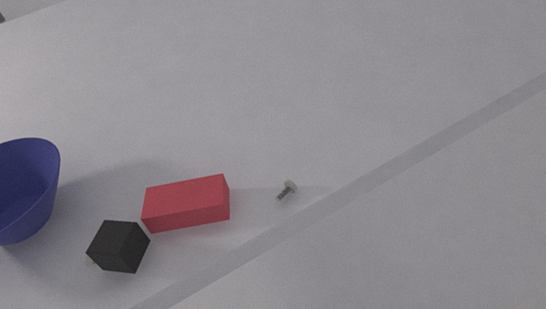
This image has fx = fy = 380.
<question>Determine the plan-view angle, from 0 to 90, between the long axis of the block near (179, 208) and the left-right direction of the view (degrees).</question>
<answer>6 degrees</answer>
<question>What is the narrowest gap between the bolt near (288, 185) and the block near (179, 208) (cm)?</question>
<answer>4.6cm</answer>
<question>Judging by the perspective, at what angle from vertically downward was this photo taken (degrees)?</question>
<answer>45 degrees</answer>
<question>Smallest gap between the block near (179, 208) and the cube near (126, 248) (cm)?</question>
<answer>0.8cm</answer>
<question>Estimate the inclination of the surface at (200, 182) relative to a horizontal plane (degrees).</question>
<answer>0 degrees</answer>
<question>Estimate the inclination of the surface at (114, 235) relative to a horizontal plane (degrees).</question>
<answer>0 degrees</answer>
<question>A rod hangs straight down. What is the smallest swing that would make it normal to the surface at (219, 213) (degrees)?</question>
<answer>90 degrees</answer>
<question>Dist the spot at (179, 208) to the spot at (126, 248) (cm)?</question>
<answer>5.6cm</answer>
